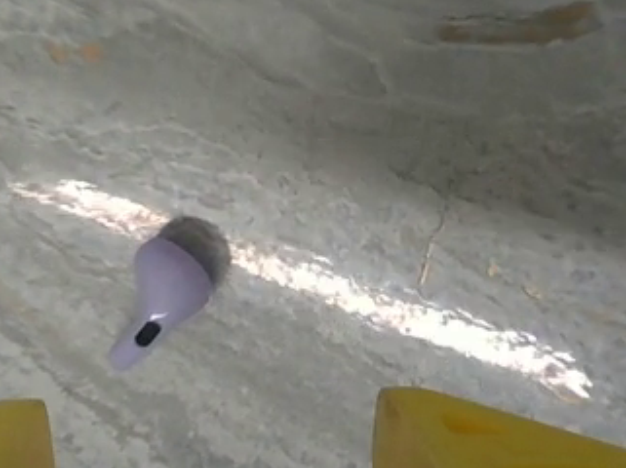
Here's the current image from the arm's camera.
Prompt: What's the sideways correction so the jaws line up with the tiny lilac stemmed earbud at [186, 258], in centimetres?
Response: 0.4 cm to the left.

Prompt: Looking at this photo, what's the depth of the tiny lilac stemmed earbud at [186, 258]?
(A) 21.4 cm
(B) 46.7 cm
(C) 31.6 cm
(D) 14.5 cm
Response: (D) 14.5 cm

